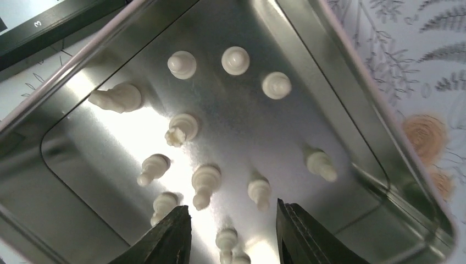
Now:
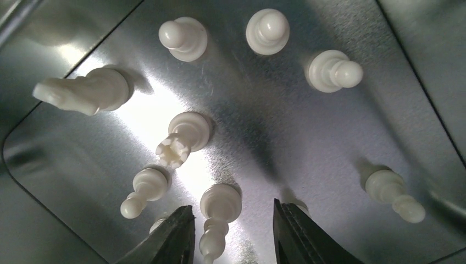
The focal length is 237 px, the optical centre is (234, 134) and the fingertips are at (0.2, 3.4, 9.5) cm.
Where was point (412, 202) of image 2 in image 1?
[330, 169]
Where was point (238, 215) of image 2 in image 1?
[219, 187]
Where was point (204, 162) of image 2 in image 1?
[194, 149]
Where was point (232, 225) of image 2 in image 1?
[215, 195]
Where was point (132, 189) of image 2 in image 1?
[141, 170]
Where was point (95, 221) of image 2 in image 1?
[110, 199]
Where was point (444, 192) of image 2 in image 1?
[361, 164]
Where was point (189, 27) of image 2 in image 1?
[184, 58]
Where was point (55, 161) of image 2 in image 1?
[82, 151]
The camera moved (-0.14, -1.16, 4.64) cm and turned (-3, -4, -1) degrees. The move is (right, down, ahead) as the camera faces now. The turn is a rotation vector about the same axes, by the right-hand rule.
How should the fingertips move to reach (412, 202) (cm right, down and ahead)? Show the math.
Same point in image 1: (330, 169)
Lens distortion: small
Without the rotation = (330, 169) rotated by (3, 4, 1) degrees = (349, 159)
Shift in x = 349 - 412 = -63 px
Pixels from centre = 349 - 234 = 115 px
Depth = (focal length * move right - pixels from centre * move ahead) / shift = (237 * (-0.14) - 115 * 4.64) / (-63) = (-33.18 - 533.6) / (-63) = -566.78 / (-63) = 9.0 cm
Right of the camera = (x - centre x) * depth / focal length = (412 - 234) * 9.0 / 237 = 6.8 cm
Down from the camera = (y - centre y) * depth / focal length = (202 - 134) * 9.0 / 237 = 2.6 cm
From the fingertips = (right, down, depth) - fingertips = (6.8, 2.6, 9.0) - (0.2, 3.4, 9.5) = (6.6, -0.8, -0.5) cm
If I closed now, would that point be between the fingertips? no
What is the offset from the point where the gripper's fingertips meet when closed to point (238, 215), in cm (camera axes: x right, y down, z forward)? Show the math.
Same point in image 1: (219, 187)
Lens distortion: small
Without the rotation = (219, 187) rotated by (3, 4, 1) degrees = (235, 174)
Shift in y = 174 - 215 = -41 px
Pixels from centre = 174 - 134 = 40 px
Depth = (focal length * move down - pixels from centre * move ahead) / shift = (237 * (-1.16) - 40 * 4.64) / (-41) = (-274.92 - 185.6) / (-41) = -460.52 / (-41) = 11.2 cm
Right of the camera = (x - centre x) * depth / focal length = (238 - 234) * 11.2 / 237 = 0.2 cm
Down from the camera = (y - centre y) * depth / focal length = (215 - 134) * 11.2 / 237 = 3.8 cm
From the fingertips = (right, down, depth) - fingertips = (0.2, 3.8, 11.2) - (0.2, 3.4, 9.5) = (0.0, 0.4, 1.7) cm
If I closed now, would that point be between the fingertips? maybe
